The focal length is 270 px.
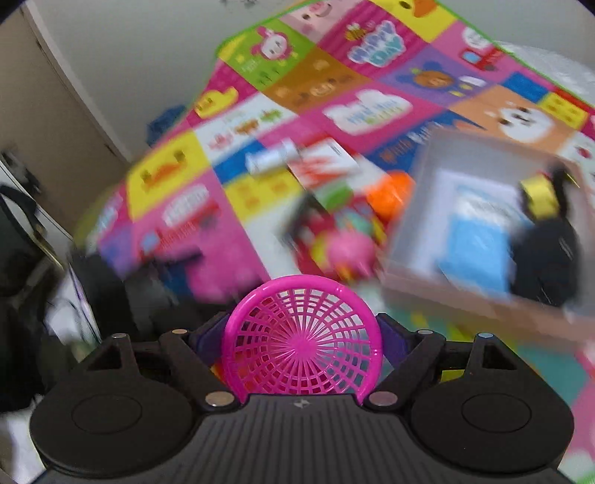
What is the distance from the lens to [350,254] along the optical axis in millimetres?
252

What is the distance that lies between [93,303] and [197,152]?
0.461 meters

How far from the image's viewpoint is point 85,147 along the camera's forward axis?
139.8 cm

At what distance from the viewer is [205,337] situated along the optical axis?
0.099 meters

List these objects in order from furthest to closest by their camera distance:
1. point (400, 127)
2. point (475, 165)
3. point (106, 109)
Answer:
point (106, 109), point (400, 127), point (475, 165)

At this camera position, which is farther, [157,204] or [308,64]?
[308,64]

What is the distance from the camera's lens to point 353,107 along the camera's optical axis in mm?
459

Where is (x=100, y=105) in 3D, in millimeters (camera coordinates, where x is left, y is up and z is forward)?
(1490, 1056, 1402)

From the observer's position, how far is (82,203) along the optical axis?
4.654ft

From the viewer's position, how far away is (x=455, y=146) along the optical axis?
0.267 m

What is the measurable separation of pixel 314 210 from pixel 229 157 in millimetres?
236

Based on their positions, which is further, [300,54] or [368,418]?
[300,54]

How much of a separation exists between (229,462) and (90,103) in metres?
2.371

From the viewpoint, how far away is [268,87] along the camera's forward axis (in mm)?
608

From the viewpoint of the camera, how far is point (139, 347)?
75mm

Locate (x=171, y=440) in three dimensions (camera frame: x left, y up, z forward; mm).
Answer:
(26, -37, 39)

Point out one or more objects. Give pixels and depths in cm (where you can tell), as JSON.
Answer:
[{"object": "box", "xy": [446, 298], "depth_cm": 17.7}, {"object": "blue card", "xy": [480, 246], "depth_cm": 19.7}, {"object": "pink mesh basket", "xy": [303, 339]}]

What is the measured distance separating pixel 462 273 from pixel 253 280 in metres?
0.215
